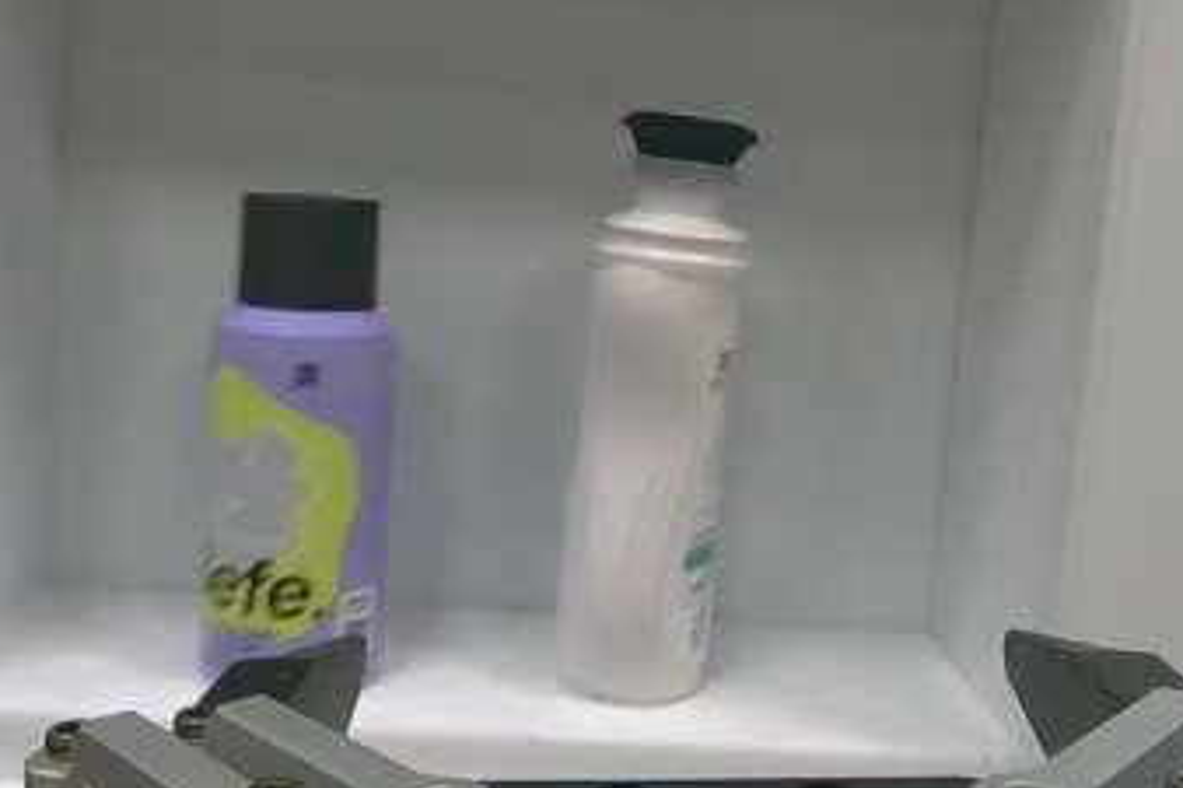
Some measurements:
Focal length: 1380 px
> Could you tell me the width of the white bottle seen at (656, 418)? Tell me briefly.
Probably around 3.8cm.
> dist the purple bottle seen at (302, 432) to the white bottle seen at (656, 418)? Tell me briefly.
Roughly 8.5cm in a straight line.
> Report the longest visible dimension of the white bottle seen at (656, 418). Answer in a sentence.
It's 14.6cm long.
